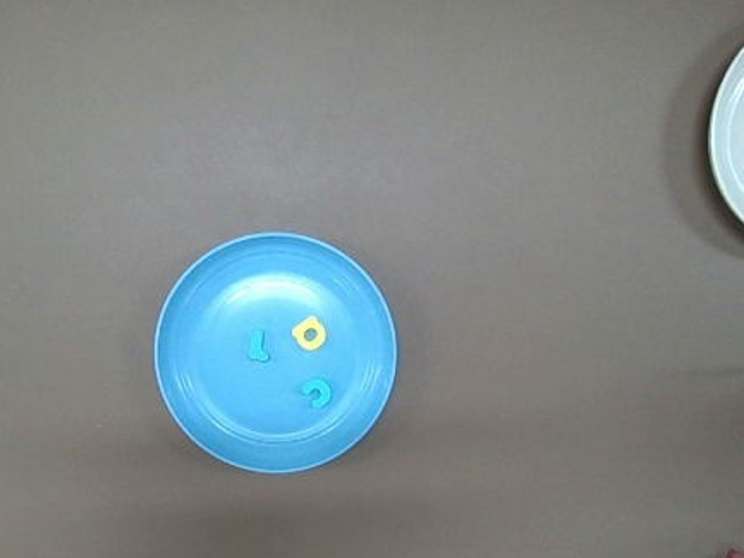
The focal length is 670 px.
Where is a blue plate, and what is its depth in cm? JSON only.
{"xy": [227, 407], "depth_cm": 56.6}
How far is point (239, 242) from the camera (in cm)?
53.5
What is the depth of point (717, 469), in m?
0.58
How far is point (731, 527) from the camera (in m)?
0.59
